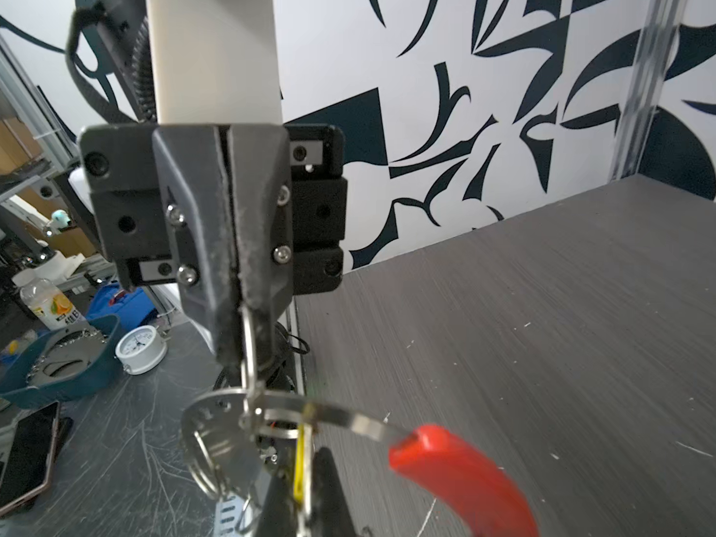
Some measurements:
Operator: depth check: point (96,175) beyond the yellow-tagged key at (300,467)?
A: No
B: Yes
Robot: B
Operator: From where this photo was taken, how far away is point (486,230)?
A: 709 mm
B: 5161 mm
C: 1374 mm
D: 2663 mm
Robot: A
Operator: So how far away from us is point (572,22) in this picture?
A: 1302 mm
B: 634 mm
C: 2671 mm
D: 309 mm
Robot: B
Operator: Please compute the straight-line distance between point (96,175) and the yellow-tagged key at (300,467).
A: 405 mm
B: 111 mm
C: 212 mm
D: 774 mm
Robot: B
